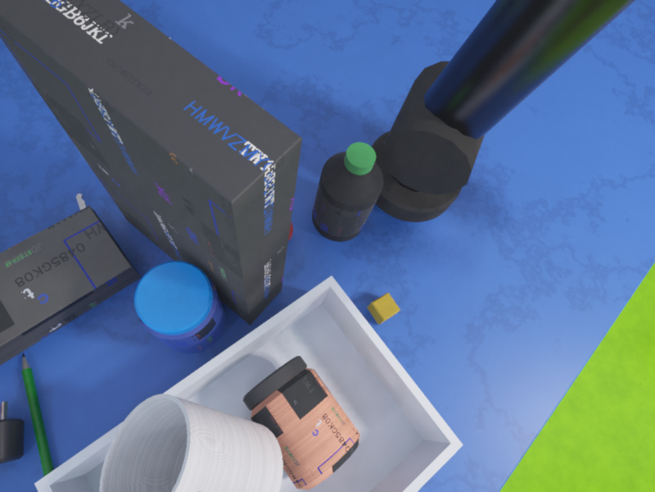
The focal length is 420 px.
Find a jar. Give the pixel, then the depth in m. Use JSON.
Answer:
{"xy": [180, 307], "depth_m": 0.357}

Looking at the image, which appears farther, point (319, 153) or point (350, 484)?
point (319, 153)

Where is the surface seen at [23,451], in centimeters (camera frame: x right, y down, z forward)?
(-28.7, 19.3, 39.1)

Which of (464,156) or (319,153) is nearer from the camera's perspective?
(464,156)

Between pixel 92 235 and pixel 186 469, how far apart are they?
28.5cm

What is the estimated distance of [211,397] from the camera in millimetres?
435

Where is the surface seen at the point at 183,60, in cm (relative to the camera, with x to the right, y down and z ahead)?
(-8.0, -10.3, 23.1)

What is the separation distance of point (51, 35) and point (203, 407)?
25.9cm

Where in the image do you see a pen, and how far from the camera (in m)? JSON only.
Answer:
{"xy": [37, 417], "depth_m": 0.401}

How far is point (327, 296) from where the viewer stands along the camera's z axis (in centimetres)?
45.0

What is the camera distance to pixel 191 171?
8.15 inches

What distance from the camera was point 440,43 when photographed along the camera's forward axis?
2.261ft

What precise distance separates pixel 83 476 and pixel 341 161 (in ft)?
1.28

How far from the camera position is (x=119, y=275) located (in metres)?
0.43

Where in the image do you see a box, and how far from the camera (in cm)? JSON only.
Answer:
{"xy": [166, 140], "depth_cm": 21.0}

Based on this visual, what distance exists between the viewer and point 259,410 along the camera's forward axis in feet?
1.24

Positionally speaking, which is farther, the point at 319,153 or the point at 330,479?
the point at 319,153

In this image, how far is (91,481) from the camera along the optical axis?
0.39m

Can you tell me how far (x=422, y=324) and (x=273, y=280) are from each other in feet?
0.65

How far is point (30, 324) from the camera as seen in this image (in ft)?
1.32
